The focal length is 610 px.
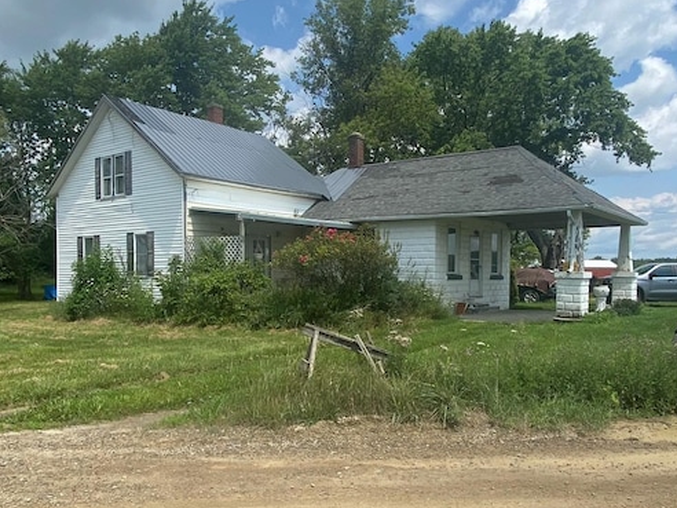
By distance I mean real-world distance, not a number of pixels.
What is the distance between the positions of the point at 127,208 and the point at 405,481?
18.9 metres

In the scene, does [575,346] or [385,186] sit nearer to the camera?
[575,346]

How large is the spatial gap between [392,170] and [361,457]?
760 inches

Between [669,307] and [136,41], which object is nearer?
[669,307]

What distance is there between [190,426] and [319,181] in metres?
20.0

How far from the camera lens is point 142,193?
2082cm

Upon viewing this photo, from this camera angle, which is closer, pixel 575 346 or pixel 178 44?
pixel 575 346

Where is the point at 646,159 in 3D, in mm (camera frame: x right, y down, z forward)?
(18244, -5625, 35814)

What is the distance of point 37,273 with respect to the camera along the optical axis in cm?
3744

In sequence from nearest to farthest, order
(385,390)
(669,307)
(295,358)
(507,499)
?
(507,499)
(385,390)
(295,358)
(669,307)

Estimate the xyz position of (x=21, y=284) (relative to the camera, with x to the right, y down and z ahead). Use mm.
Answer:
(-18165, 1766, 35827)

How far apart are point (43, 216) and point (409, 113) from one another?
22.7 metres

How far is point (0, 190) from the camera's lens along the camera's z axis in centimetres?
2902

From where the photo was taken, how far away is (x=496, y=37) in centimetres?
3681

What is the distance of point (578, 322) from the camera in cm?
1488

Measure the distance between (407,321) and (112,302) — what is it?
918 cm

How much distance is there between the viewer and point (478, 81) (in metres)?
37.5

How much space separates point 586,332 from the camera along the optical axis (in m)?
12.8

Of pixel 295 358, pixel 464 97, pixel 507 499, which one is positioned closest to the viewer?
pixel 507 499

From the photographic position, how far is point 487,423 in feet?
19.5

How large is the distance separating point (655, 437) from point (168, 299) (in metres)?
13.8

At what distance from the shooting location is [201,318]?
16054 mm

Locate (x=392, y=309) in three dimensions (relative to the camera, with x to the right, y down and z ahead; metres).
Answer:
(1.37, 1.38, 15.25)
